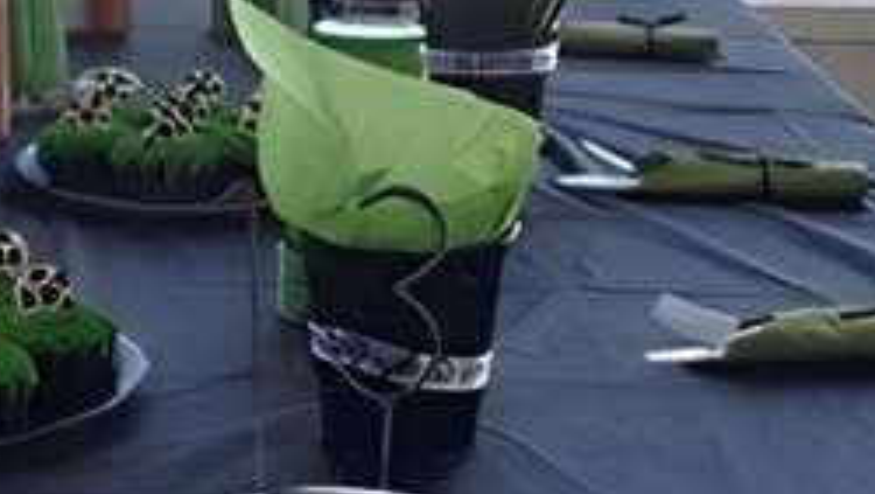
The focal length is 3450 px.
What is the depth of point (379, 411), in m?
1.550
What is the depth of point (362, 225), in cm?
148.0
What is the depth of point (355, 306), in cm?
151.7
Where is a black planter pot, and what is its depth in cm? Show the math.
Pixel: (400, 352)
Edge pixels: (379, 488), (411, 254)
Size in pixels = √((411 − 379)² + (488 − 254)²) = 236 px
Physical size ≈ 10.5 cm
Distance = focal length × physical size ÷ size in pixels = 3450 × 10.5 ÷ 236 = 153.5 cm
